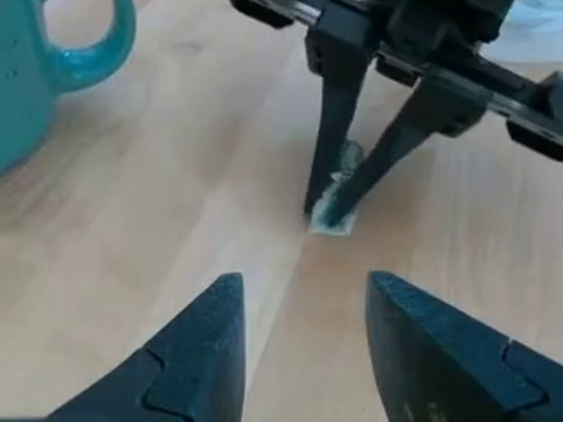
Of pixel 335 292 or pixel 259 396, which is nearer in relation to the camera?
pixel 259 396

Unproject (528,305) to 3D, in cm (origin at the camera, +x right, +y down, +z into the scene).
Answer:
(10.8, 4.1, 25.8)

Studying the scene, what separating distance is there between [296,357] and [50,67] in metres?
0.161

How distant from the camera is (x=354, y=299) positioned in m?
0.242

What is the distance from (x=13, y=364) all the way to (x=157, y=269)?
0.208 ft

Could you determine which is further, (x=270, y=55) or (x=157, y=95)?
(x=270, y=55)

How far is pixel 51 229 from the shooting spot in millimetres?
233

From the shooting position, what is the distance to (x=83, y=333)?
0.209m

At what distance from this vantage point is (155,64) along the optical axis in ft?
1.016

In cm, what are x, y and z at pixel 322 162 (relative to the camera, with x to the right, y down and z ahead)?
(1.8, -2.2, 25.5)

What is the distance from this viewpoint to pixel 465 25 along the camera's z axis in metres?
0.225

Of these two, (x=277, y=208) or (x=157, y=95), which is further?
(x=157, y=95)

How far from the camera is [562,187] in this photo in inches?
12.21

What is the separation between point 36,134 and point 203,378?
21.4 centimetres

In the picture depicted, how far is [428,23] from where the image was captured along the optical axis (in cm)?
22.6

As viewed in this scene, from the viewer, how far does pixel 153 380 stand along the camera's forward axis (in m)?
0.065

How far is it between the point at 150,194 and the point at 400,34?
0.416 ft

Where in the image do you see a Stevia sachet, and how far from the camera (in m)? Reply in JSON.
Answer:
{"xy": [333, 225], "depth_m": 0.261}
